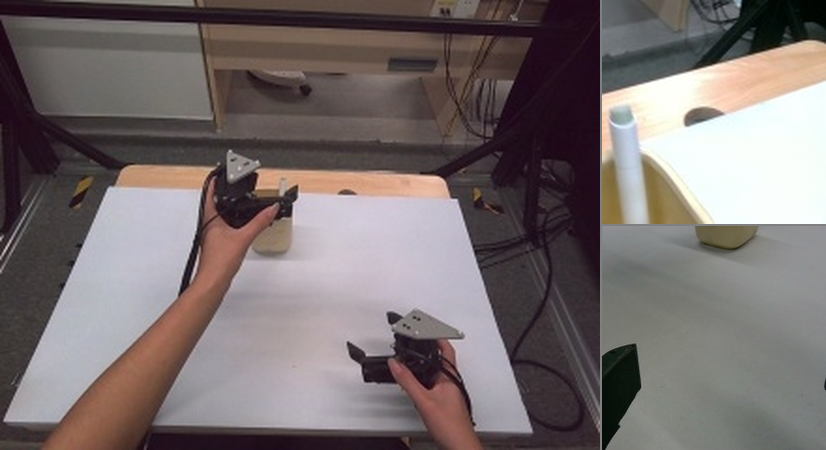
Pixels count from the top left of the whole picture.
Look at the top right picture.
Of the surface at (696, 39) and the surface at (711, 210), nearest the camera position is the surface at (711, 210).
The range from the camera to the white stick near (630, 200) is 18.1 cm.
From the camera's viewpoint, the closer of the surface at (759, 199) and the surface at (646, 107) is the surface at (759, 199).
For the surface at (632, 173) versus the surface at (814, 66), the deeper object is the surface at (814, 66).
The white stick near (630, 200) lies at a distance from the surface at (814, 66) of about 40.0 cm.
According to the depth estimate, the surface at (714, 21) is 183.9 cm from the camera.
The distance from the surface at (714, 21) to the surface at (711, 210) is 160.5 cm.
